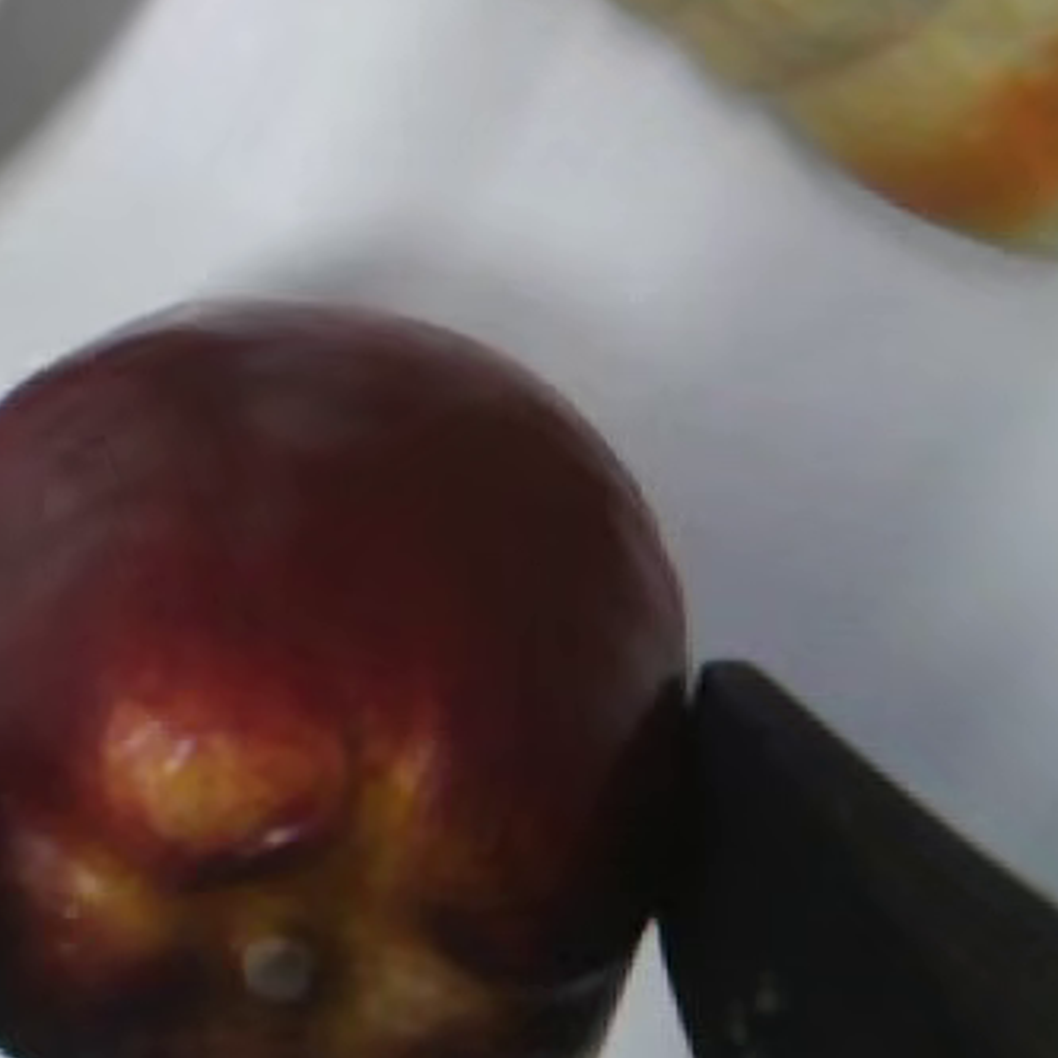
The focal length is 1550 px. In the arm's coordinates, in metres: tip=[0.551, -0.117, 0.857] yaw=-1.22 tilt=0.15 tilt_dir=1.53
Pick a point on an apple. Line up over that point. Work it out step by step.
Apple: pixel (274, 745)
Where the gripper would land: (290, 806)
Error right in the image ≈ 0.001 m
Error up in the image ≈ 0.017 m
Image right, in the arm's axes = (cos(yaw), sin(yaw)) = (cos(-1.22), sin(-1.22)) = (0.344, -0.939)
Image up, in the arm's axes = (-sin(yaw), cos(yaw)) = (0.939, 0.344)
Move = error right * image right + error up * image up = 0.001 * (0.344, -0.939) + 0.017 * (0.939, 0.344) = (0.016, 0.005) m
Goal = tip + move = (0.551, -0.117) + (0.016, 0.005) = (0.567, -0.112) m
Length of the move = sqrt(0.016^2 + 0.005^2) = 0.017 m
Lined up to begin with (within 0.02 m)? 0.017 < 0.02, so yes
